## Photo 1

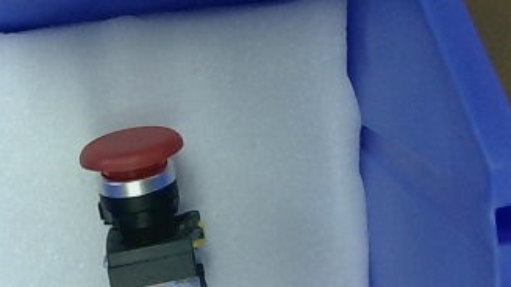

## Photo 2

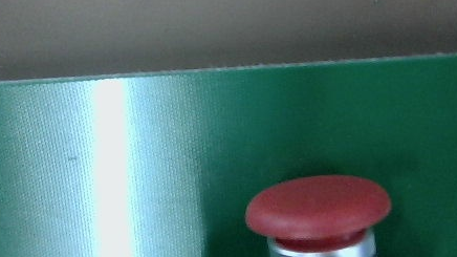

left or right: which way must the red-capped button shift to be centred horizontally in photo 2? Left
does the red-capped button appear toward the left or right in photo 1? Left
